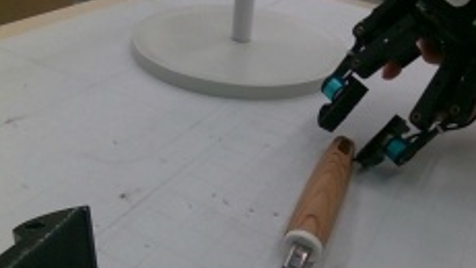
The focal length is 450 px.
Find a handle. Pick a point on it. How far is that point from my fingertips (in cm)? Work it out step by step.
Where the fingertips would meet: at (304, 231), depth ≈ 11.4 cm
Handle: at (318, 205), depth ≈ 24.0 cm
Ahead = object depth - fingertip depth = 24.0 - 11.4 = 12.6 cm
Right of the fingertips ≈ 1.8 cm
Down from the fingertips ≈ -0.6 cm
Straight-line distance = sqrt(ahead^2 + right^2 + down^2) = sqrt(12.6^2 + 1.8^2 + (-0.6)^2) = 12.7 cm
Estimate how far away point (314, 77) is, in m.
0.388
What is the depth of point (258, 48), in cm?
42.9
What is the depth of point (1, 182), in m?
0.259
